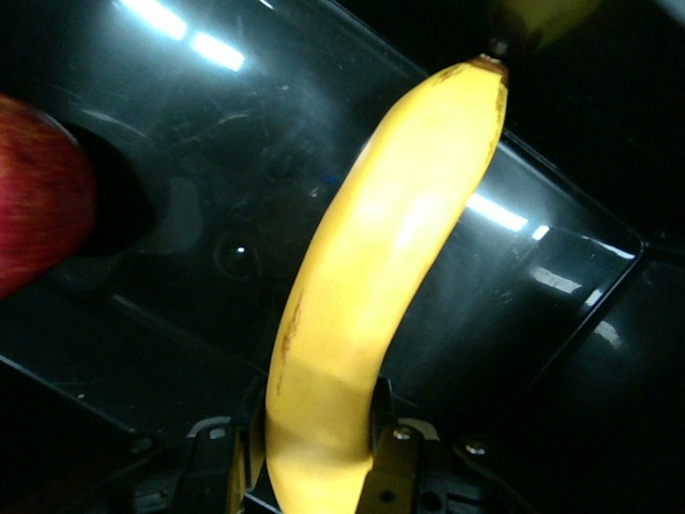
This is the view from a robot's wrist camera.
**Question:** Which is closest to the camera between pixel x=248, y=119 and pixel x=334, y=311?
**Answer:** Pixel x=334, y=311

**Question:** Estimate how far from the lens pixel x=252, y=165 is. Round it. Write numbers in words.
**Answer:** Eighteen centimetres

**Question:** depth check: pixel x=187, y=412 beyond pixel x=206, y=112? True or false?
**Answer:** True

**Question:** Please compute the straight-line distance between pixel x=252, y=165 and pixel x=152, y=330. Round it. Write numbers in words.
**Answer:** Nine centimetres

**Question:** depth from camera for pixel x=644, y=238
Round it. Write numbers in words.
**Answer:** Eighteen centimetres

